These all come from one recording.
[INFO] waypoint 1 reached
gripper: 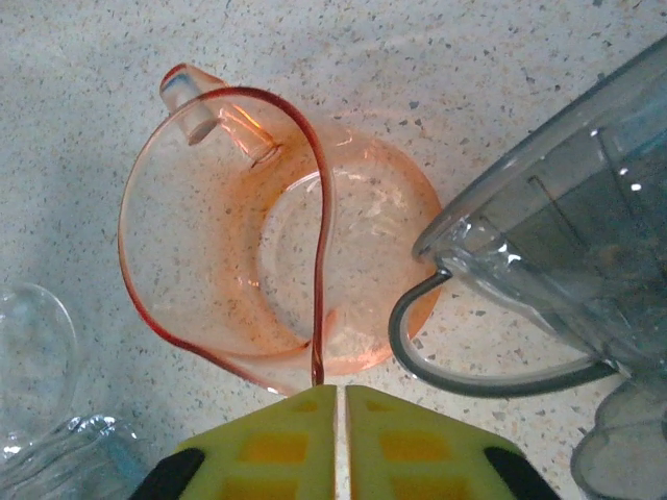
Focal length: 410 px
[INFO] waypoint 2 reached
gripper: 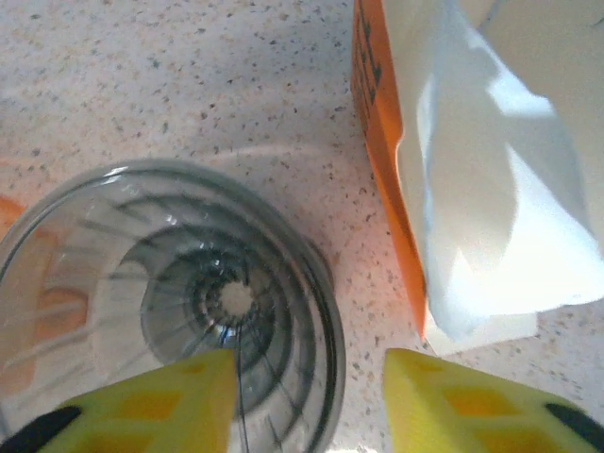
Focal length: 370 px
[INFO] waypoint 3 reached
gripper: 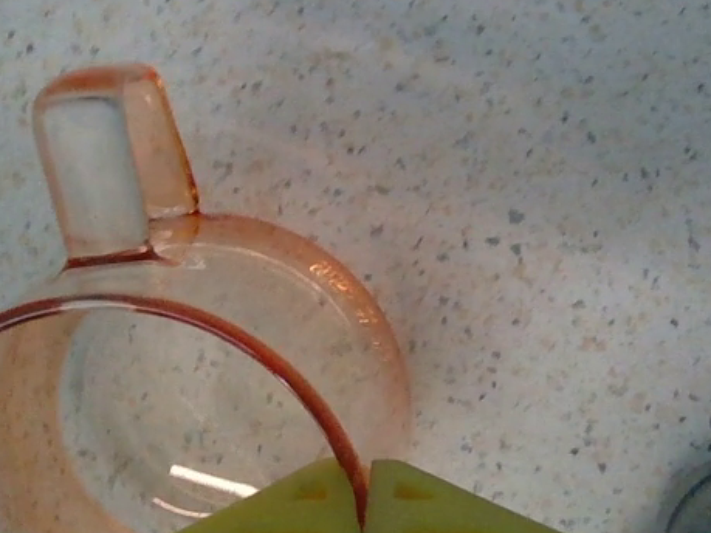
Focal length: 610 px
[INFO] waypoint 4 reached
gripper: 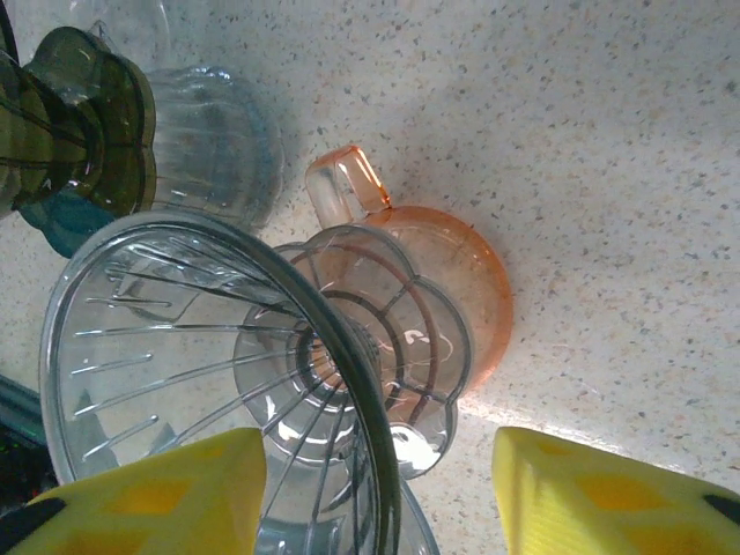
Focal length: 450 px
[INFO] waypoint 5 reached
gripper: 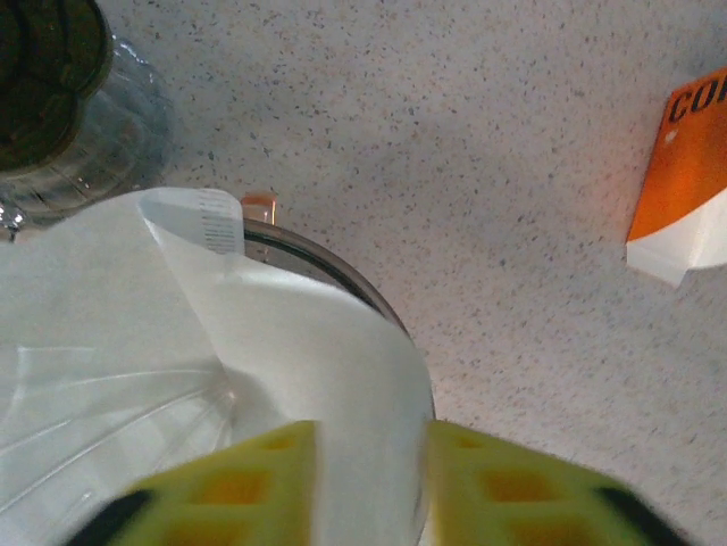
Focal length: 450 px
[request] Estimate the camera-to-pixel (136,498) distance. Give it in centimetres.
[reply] 6.2 centimetres
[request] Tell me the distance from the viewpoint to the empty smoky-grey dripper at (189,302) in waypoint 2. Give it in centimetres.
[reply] 16.8 centimetres
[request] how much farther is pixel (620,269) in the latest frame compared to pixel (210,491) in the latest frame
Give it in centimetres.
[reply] 23.4 centimetres
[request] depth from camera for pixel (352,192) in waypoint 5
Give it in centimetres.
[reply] 26.9 centimetres
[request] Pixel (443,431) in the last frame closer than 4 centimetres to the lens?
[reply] no
